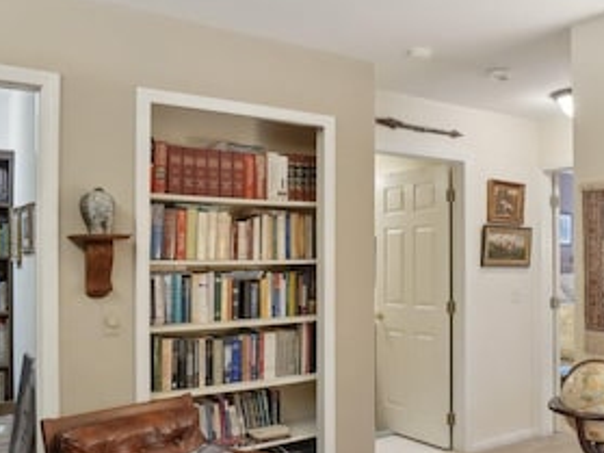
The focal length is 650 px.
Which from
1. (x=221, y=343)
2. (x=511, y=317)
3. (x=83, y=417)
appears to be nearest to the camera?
(x=83, y=417)

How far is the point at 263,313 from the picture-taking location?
3.52 m

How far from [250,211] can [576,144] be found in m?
1.77

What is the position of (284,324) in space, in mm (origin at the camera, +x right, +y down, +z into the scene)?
(-79, 550, 3652)

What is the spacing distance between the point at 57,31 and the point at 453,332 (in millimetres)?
3164

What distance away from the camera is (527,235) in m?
4.99

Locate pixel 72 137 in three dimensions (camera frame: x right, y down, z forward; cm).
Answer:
(-94, -36, 300)

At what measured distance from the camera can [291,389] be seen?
3.80 meters

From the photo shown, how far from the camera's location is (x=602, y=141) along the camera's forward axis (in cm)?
284

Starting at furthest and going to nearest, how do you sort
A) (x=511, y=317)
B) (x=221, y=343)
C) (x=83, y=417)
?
1. (x=511, y=317)
2. (x=221, y=343)
3. (x=83, y=417)

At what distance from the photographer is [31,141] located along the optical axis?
13.0 ft

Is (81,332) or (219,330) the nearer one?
(81,332)

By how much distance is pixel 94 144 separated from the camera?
3.04 metres

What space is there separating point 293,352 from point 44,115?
1642 mm

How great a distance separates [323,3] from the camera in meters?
2.96

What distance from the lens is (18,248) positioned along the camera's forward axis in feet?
13.4

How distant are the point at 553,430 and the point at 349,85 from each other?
10.9 feet

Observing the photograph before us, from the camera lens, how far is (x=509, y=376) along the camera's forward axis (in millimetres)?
4850

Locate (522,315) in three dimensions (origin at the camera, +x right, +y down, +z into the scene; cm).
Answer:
(177, 71, 496)

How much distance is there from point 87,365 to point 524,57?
2687 millimetres

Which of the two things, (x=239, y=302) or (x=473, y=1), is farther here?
(x=239, y=302)

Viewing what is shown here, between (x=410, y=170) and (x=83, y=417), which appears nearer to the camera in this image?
(x=83, y=417)

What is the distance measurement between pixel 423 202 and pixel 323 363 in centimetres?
199
